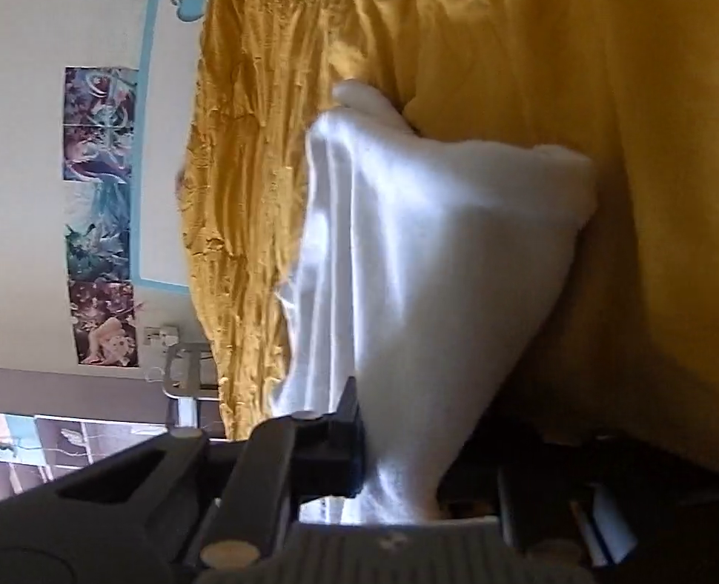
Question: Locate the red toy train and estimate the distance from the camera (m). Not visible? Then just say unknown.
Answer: unknown

Question: What is the distance between the spot at [153, 266] and the blue-framed panel at [165, 62], measured point to point? Not visible? Then just say unknown.
Answer: 0.74 meters

